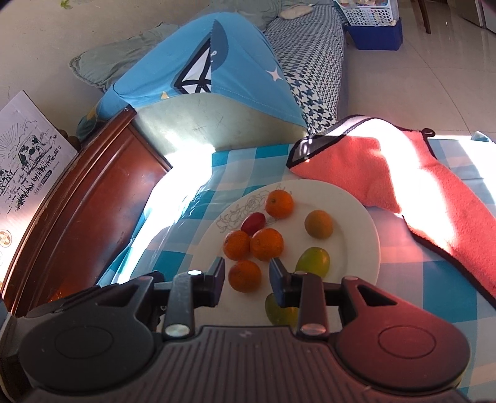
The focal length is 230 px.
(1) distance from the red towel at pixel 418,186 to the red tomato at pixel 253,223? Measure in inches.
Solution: 6.9
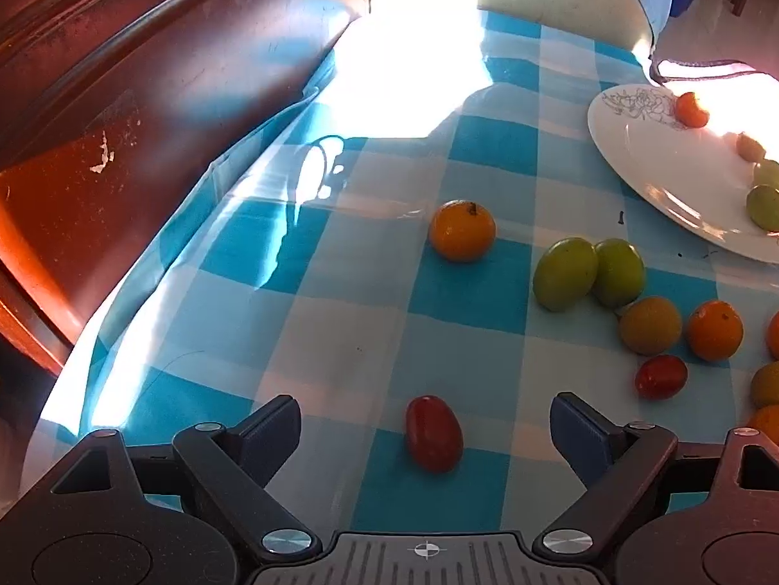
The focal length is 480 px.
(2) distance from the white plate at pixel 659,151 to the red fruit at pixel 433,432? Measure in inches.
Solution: 10.3
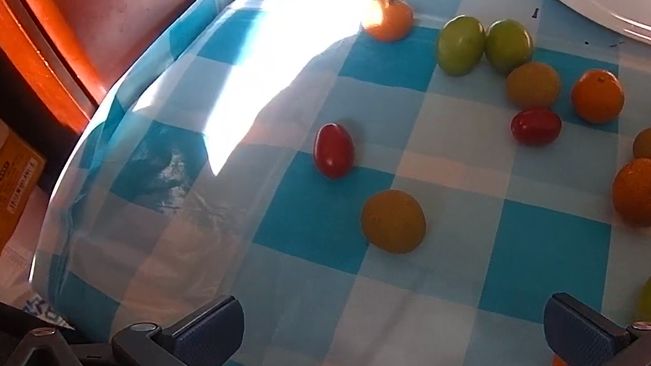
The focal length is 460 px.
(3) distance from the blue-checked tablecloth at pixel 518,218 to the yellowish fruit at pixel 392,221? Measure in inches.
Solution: 2.5
